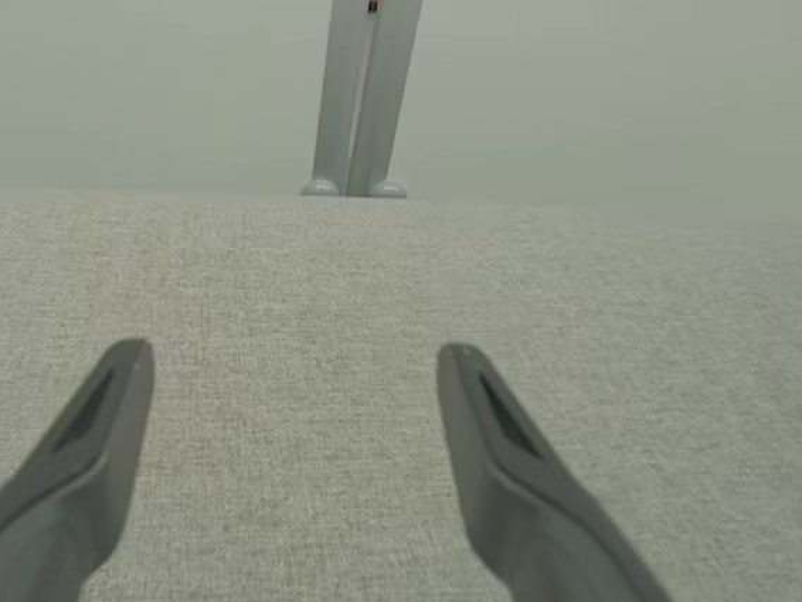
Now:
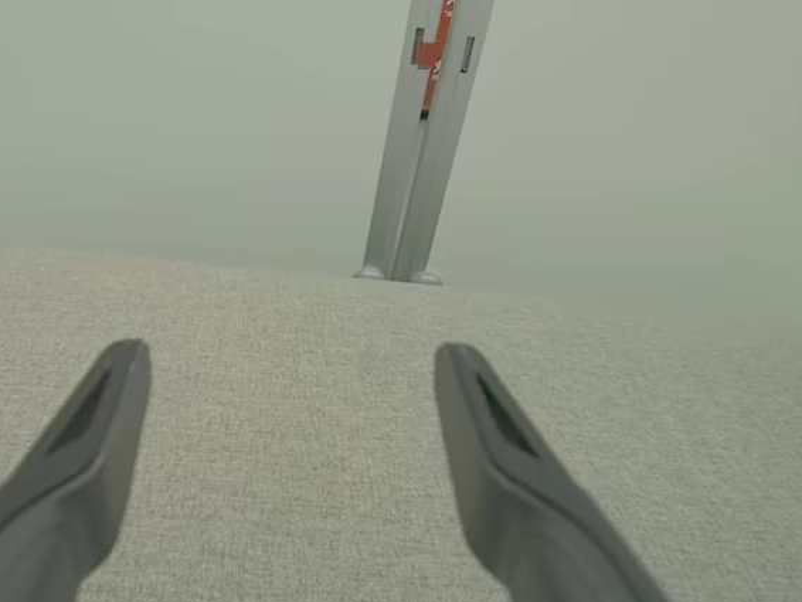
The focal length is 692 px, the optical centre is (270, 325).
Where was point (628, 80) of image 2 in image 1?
out of view
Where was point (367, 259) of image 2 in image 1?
[317, 169]
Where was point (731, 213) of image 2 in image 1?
[739, 90]
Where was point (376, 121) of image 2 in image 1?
out of view
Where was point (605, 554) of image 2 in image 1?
on the gripper
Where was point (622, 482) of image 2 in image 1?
[705, 496]
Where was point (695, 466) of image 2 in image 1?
[799, 456]
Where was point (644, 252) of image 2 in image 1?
[638, 143]
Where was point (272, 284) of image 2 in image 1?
[179, 212]
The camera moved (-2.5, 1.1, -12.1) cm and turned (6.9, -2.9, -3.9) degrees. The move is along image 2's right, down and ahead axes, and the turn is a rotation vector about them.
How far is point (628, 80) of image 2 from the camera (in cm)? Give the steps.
Match in image 1: out of view, so can't triangulate
Estimated depth ~ 70.6 cm
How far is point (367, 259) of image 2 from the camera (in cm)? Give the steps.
Match in image 1: (317, 169)
Lens distortion: small
Without the rotation = (317, 169) rotated by (-6.9, 2.9, 3.9) degrees = (359, 259)
Parallax in x = 359 - 367 = -8 px, too small to triangulate
Estimated depth ~ 80.5 cm
